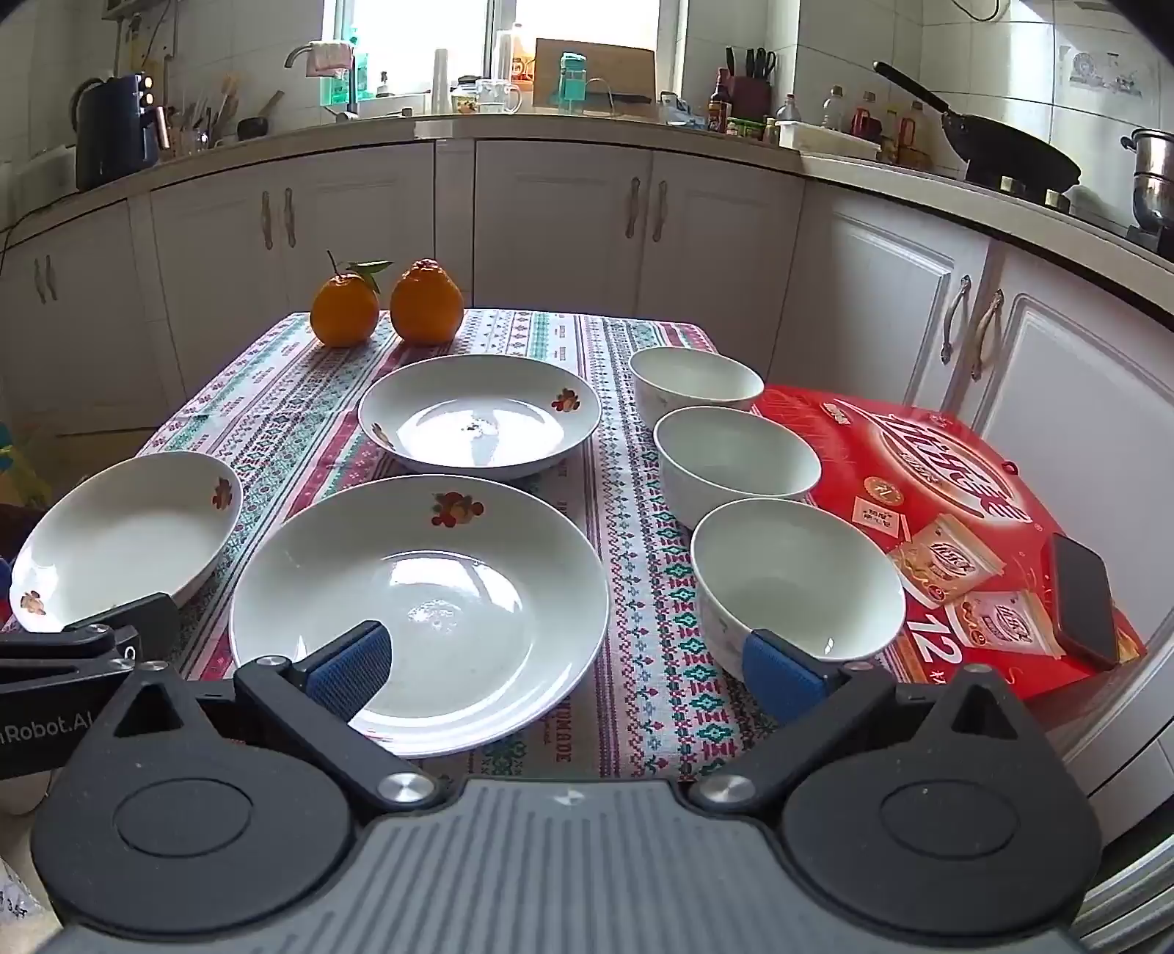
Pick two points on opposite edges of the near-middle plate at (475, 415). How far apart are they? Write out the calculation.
True span ≈ 17.9 cm
Opposite edges: (359, 406), (596, 424)
Apparent span = √((596 - 359)² + (424 - 406)²) = 238 px
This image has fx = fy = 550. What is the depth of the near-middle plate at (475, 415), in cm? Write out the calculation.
Depth = focal length · true span / apparent span = 550 · 17.9 / 238 = 41.4 cm
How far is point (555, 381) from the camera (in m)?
0.450
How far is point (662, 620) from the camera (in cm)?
28.1
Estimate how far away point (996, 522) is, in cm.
39.8
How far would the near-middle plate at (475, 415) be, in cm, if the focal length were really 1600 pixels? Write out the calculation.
Depth = focal length · true span / apparent span = 1600 · 17.9 / 238 = 120.3 cm
